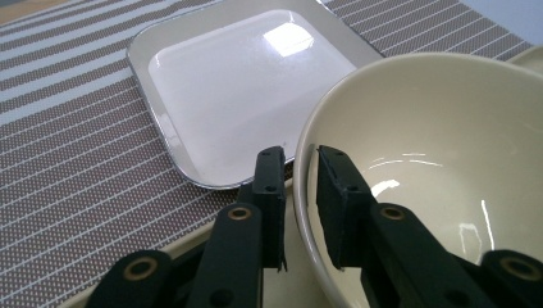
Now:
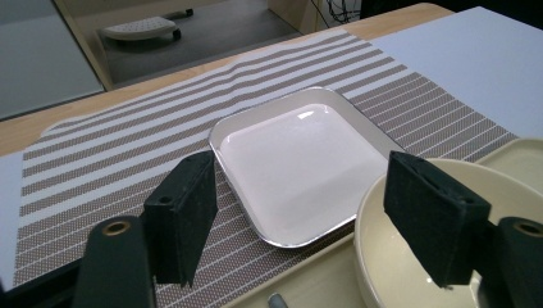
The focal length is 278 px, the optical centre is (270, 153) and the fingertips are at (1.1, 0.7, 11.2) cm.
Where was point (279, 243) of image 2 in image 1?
[209, 184]
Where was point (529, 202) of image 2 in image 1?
out of view
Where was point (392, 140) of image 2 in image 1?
[377, 52]
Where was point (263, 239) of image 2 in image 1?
[189, 181]
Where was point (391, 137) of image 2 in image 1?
[375, 49]
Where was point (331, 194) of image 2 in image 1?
[287, 121]
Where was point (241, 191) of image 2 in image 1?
[168, 123]
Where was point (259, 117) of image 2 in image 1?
[200, 27]
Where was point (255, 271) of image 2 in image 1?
[183, 217]
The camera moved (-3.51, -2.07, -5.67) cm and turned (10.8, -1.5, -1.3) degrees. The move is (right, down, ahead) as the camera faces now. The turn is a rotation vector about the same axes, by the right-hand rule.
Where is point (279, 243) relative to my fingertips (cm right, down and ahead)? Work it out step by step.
Same point in image 1: (209, 184)
Lens distortion: small
Corrected for the turn = (209, 184) rotated by (-10.8, 1.5, 1.3) degrees = (213, 237)
Shift in x = 213 - 279 = -66 px
Pixels from centre = 213 - 270 = -57 px
Depth = (focal length · move right - pixels from centre · move ahead) / shift = (278 · (-3.51) - (-57) · (-5.67)) / (-66) = (-975.78 - 323.19) / (-66) = -1298.97 / (-66) = 19.7 cm
Right of the camera = (x - centre x) · depth / focal length = (279 - 270) · 19.7 / 278 = 0.6 cm
Down from the camera = (y - centre y) · depth / focal length = (243 - 153) · 19.7 / 278 = 6.4 cm
From the fingertips = (right, down, depth) - fingertips = (0.6, 6.4, 19.7) - (1.1, 0.7, 11.2) = (-0.5, 5.7, 8.5) cm
Is that point where the fingertips would close? no
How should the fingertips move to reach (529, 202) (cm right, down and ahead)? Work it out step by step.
Same point in image 1: out of view, so can't triangulate
Depth by eye ≈ 15.9 cm
Right of the camera = (x - centre x) · depth / focal length = (529 - 270) · 15.9 / 278 = 14.8 cm
Down from the camera = (y - centre y) · depth / focal length = (202 - 153) · 15.9 / 278 = 2.8 cm
From the fingertips = (right, down, depth) - fingertips = (14.8, 2.8, 15.9) - (1.1, 0.7, 11.2) = (13.7, 2.1, 4.7) cm
Is that point where the fingertips would close? no
